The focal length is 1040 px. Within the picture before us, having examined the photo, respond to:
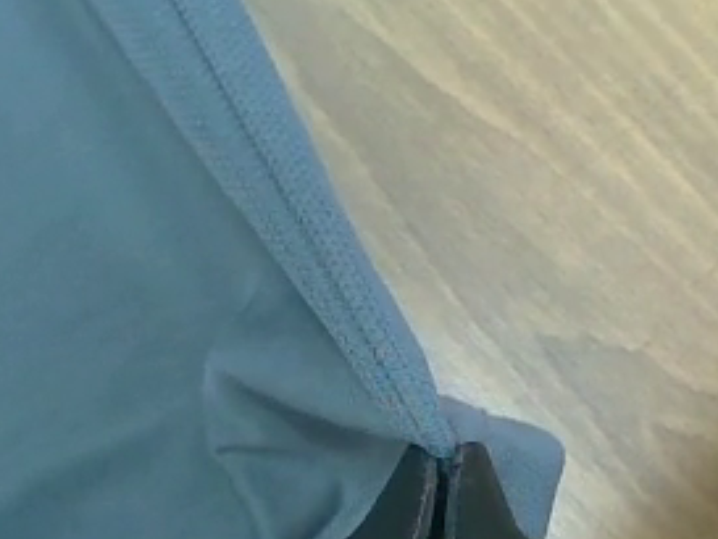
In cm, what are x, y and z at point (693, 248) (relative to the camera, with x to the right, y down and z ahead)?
(9.3, -0.6, 27.8)

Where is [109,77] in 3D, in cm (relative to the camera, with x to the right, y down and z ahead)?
(-5.9, -4.6, 26.1)

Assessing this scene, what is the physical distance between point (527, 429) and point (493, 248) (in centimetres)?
4.9

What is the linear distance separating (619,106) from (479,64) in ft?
0.13

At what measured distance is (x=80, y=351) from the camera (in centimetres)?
25.4

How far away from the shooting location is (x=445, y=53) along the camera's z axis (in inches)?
10.95

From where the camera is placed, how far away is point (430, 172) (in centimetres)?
27.4

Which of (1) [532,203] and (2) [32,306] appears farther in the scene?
(1) [532,203]

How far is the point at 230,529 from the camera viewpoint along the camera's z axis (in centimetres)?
24.8

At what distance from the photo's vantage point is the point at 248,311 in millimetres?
255

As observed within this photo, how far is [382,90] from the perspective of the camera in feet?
0.90

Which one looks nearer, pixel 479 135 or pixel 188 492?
pixel 188 492

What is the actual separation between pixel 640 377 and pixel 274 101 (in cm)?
12.0

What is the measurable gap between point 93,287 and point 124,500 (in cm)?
5.1

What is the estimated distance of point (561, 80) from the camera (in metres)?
0.28

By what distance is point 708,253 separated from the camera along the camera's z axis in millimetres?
279

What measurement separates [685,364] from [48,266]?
0.17 m

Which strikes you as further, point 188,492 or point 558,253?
point 558,253

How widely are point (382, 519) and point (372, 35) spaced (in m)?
0.19

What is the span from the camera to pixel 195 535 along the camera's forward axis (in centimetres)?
24.9

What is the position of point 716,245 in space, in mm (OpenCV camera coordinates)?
(100, -7, 279)
